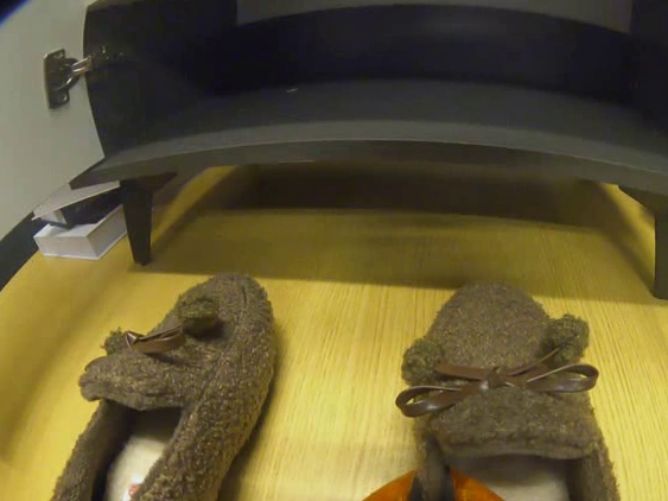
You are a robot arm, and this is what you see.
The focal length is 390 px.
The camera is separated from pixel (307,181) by 426 millimeters.
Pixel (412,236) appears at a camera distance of 310 millimeters.
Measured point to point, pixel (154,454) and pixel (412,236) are 257 millimeters apart.
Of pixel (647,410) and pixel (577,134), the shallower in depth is pixel (647,410).
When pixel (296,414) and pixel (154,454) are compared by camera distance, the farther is pixel (296,414).
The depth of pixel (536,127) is 206 millimeters.
